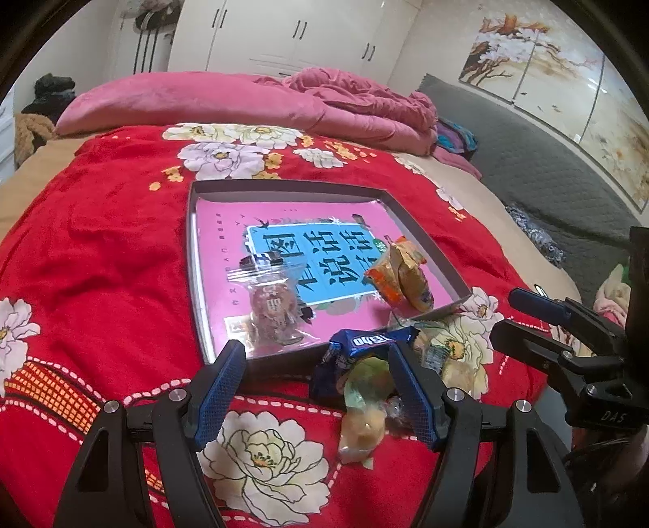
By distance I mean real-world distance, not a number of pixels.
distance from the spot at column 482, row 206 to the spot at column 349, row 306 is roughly 80.8 centimetres
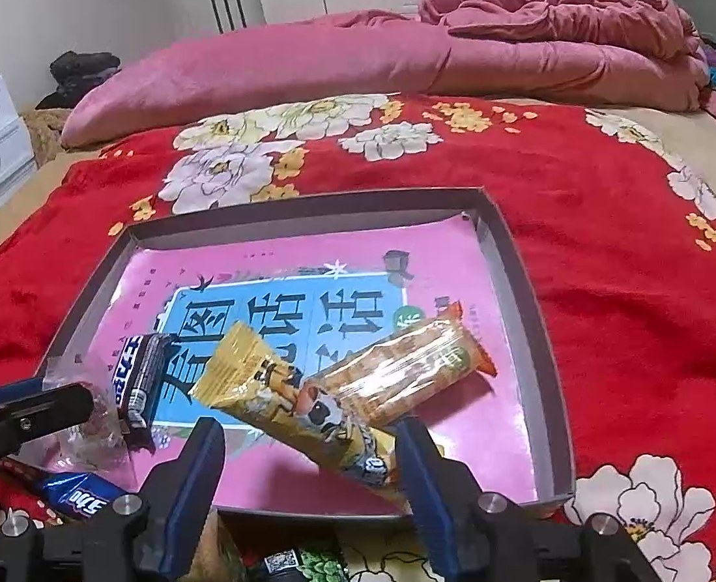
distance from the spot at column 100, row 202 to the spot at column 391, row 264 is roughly 38.7 centimetres
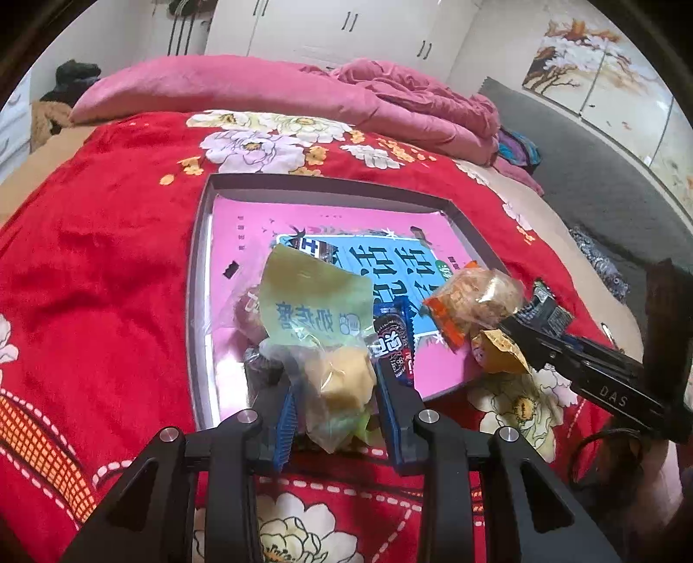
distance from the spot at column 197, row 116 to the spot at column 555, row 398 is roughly 66.8 centimetres
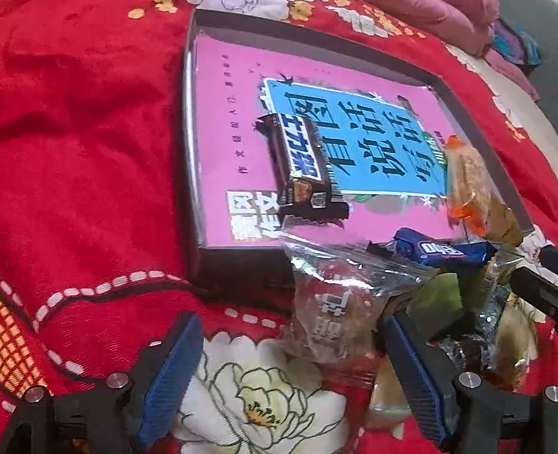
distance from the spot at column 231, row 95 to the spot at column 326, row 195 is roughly 10.5 centimetres
